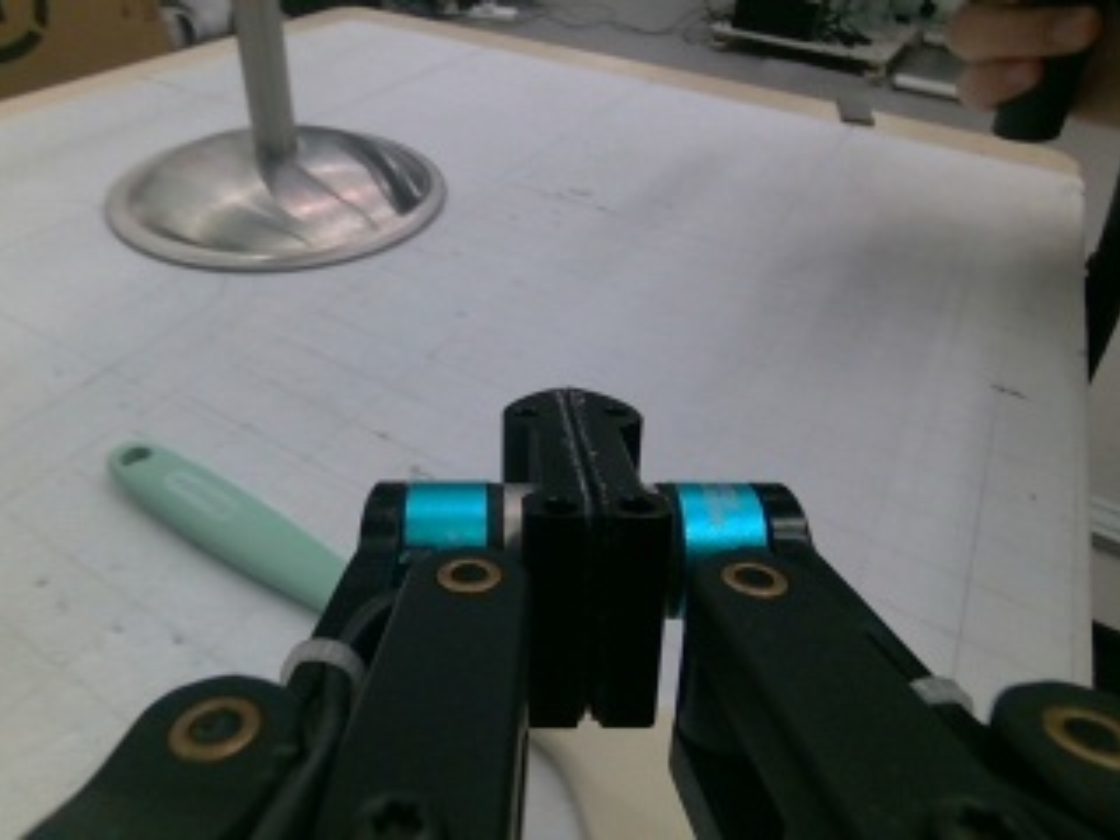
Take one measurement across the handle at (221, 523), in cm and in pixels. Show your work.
Real size ≈ 1.7 cm
Edges: (204, 551), (241, 492)
Size in pixels = √((241 − 204)² + (551 − 492)²) = 70 px
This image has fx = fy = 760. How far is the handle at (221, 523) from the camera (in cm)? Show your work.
Distance = focal length × real size ÷ size in pixels = 760 × 1.7 ÷ 70 = 18.5 cm
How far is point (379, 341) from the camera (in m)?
0.262
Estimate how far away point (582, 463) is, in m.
0.083
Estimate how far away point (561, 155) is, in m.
0.397
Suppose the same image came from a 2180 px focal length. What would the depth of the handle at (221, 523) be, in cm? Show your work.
Distance = focal length × real size ÷ size in pixels = 2180 × 1.7 ÷ 70 = 52.9 cm
